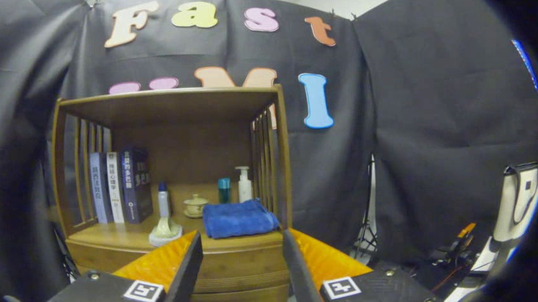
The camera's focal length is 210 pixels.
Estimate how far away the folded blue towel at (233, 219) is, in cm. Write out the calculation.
Physical size ~ 17.2 cm
Endpoints: (202, 223), (274, 214)
Size in the image = sqrt((274 - 202)**2 + (223 - 214)**2) = 73 px
Distance from the camera = focal length * physical size / size in the image = 210 * 17.2 / 73 = 49.5 cm
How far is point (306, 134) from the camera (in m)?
0.91
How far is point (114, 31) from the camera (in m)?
0.77
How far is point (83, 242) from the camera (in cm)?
34.9
